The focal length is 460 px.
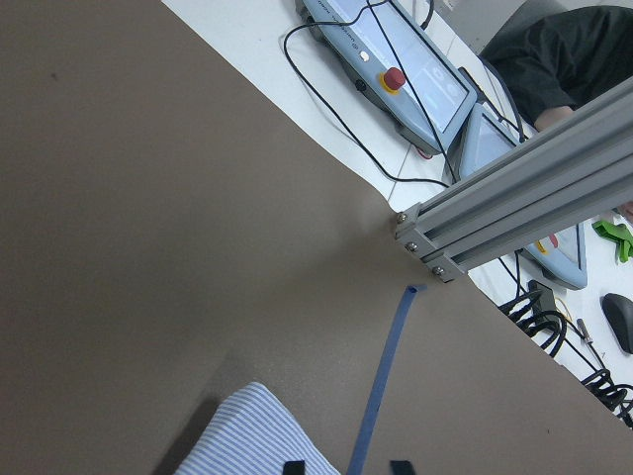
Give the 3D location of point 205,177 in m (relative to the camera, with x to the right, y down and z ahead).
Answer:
(-0.073, -0.041, 0.300)

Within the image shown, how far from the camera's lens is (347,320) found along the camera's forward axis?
1.050 feet

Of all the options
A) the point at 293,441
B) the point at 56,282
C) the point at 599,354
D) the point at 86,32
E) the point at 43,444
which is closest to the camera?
the point at 43,444

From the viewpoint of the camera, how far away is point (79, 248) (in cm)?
23.6

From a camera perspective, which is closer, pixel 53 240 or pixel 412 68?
pixel 53 240

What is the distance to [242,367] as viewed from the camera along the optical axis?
0.262 metres

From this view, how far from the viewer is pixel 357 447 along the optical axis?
0.928 feet

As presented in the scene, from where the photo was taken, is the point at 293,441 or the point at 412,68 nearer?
the point at 293,441

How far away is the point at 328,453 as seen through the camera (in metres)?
0.271

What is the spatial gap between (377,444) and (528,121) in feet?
2.536

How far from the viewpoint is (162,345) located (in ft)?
0.789

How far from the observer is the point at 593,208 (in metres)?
0.289

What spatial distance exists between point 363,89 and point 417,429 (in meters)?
0.417

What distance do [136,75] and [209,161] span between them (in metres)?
0.073

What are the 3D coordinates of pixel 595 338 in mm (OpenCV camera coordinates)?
(371, 131, 610)

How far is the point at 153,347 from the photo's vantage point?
0.780 feet

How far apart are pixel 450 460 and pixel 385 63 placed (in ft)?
1.577

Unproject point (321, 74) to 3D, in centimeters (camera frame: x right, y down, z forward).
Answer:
(0.6, -19.8, 55.0)

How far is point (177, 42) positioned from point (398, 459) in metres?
0.327

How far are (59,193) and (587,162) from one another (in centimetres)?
29.7

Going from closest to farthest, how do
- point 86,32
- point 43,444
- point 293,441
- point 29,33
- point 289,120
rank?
point 43,444
point 293,441
point 29,33
point 86,32
point 289,120

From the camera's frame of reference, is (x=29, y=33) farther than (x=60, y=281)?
Yes

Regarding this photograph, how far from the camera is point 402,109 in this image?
57.9cm
